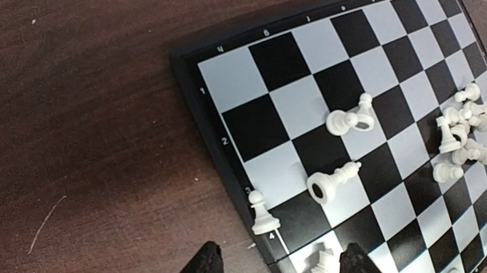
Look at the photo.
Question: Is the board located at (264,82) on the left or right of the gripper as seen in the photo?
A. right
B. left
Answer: B

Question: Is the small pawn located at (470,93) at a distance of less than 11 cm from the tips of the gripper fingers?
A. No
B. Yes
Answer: A

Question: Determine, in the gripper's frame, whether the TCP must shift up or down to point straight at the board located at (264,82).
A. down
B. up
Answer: B

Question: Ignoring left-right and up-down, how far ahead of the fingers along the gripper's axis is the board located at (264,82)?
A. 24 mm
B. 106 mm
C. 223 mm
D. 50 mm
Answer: B

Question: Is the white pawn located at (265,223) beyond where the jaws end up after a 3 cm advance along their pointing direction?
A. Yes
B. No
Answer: A

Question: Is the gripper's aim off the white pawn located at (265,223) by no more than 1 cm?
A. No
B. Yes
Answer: A

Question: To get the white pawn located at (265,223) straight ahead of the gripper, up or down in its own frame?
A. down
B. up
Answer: A

